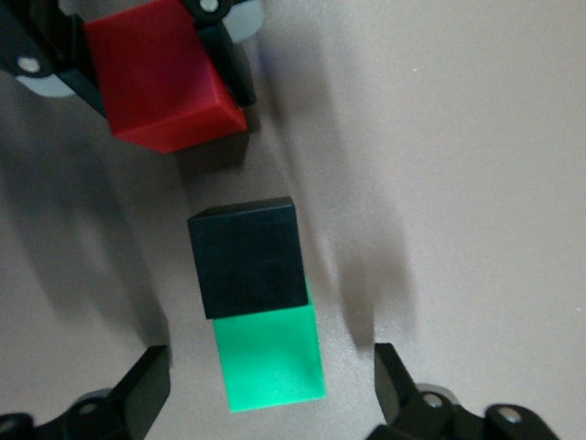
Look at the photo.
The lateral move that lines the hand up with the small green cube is 0.3 centimetres right.
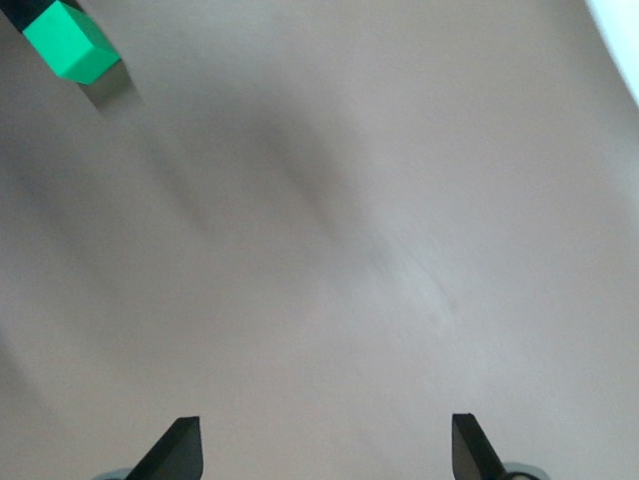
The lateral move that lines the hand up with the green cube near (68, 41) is 18.0 centimetres left.
